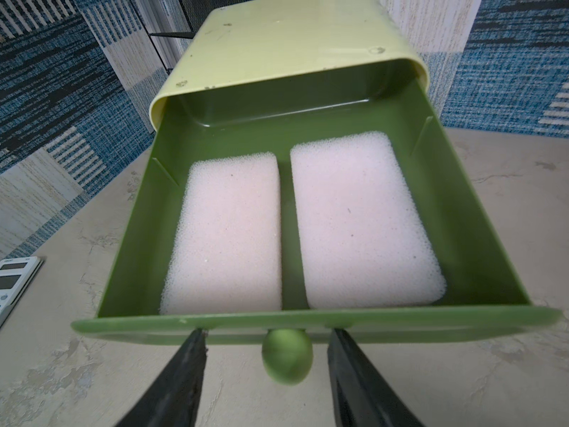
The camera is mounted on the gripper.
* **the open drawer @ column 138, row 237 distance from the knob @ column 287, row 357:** 4.5 in
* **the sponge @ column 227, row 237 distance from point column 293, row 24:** 7.3 in
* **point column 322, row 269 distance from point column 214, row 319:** 2.7 in
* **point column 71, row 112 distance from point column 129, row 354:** 18.3 in
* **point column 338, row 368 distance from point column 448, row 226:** 3.9 in
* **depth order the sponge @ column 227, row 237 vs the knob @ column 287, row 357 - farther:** the sponge
